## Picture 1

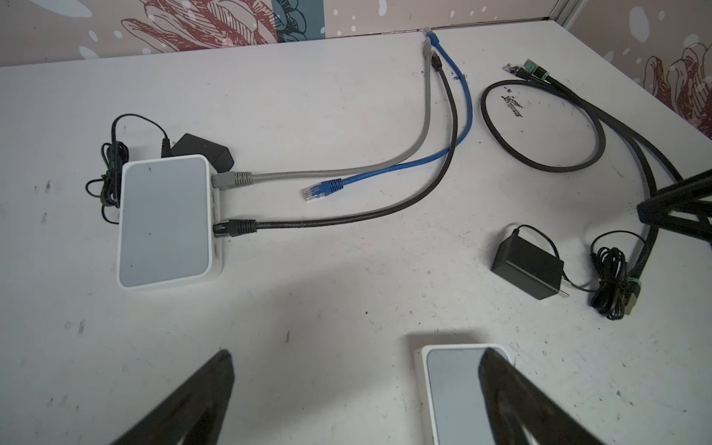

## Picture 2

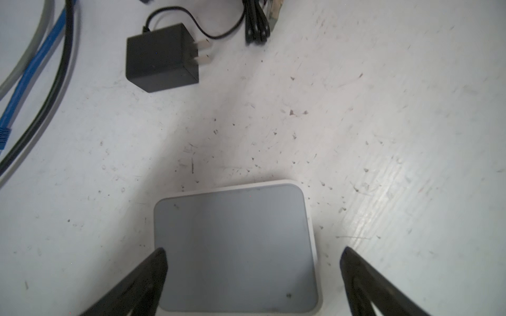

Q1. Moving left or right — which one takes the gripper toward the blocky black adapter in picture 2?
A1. Left

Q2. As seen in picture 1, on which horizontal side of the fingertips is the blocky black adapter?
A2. Right

